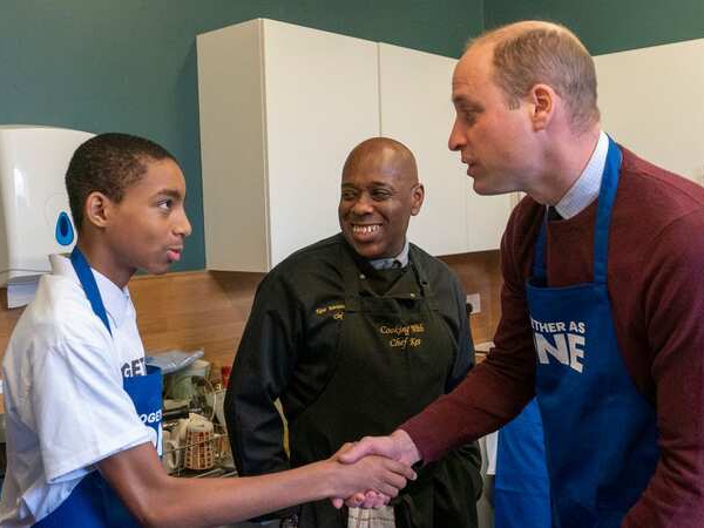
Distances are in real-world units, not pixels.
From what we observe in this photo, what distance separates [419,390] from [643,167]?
82cm

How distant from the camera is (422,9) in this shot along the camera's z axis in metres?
3.52

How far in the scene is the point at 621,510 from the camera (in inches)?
46.5

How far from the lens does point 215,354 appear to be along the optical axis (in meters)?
2.62

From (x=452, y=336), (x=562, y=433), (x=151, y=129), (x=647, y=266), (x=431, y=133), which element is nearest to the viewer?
(x=647, y=266)

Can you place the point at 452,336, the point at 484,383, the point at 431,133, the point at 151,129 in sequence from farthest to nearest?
the point at 431,133 > the point at 151,129 > the point at 452,336 > the point at 484,383

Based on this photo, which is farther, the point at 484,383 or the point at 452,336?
the point at 452,336

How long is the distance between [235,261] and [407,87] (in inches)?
37.0

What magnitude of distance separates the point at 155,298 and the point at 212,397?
40 cm

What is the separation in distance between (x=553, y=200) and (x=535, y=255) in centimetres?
12

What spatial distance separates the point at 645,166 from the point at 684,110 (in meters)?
1.86

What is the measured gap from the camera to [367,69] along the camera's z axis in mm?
2629

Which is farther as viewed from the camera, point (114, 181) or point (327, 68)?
point (327, 68)

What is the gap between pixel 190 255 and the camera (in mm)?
2568

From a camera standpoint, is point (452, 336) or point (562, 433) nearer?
point (562, 433)

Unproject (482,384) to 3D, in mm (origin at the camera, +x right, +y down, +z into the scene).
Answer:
(268, 247, 1543)

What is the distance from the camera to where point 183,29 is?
8.29ft

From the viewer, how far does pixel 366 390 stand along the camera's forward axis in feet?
5.74

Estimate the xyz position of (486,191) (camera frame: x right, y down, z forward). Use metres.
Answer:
(0.23, -0.12, 1.29)

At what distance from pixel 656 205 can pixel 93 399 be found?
0.87 m

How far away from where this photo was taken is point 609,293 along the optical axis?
3.68 feet

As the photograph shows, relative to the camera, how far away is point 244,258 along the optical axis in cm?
246

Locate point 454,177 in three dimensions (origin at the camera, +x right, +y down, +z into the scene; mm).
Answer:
(420, -354, 3082)
